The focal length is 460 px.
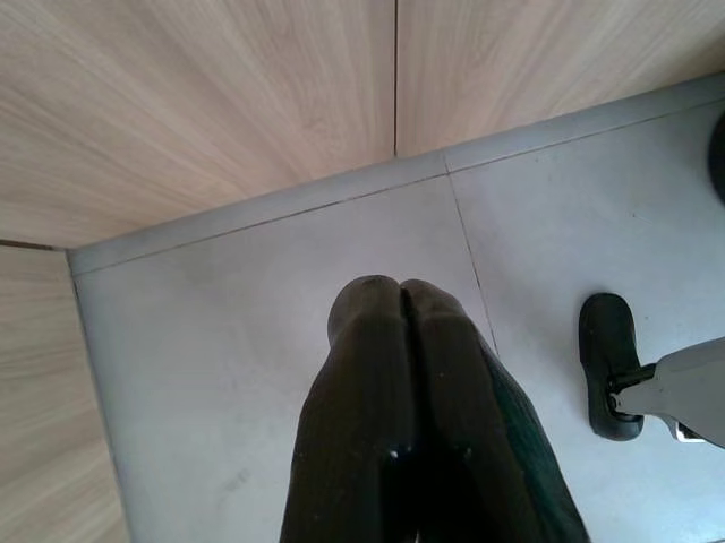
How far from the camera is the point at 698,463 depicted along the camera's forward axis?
2.024 ft

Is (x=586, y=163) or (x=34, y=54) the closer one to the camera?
(x=34, y=54)

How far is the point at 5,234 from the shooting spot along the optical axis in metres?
0.539

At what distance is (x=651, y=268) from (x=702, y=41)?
0.950 ft

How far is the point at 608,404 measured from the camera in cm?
60.2

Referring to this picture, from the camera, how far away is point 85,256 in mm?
708

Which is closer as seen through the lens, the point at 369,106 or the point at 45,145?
the point at 45,145

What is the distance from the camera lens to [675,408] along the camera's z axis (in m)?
0.466

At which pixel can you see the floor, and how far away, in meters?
[204,338], 0.689 meters

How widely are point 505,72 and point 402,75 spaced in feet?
0.379

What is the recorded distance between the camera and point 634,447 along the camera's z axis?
62.4 centimetres

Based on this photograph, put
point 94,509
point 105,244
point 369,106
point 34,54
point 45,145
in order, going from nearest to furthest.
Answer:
point 34,54 → point 45,145 → point 369,106 → point 94,509 → point 105,244

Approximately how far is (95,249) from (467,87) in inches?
23.58

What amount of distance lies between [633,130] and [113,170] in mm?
674

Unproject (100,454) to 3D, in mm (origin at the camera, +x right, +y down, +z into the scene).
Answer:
(-379, 261, 655)

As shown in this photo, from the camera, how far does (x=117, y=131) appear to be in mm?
363

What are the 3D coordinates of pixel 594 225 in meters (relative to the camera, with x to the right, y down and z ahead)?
(0.329, -0.068, 0.646)

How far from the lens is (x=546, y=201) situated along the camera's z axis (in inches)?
25.77
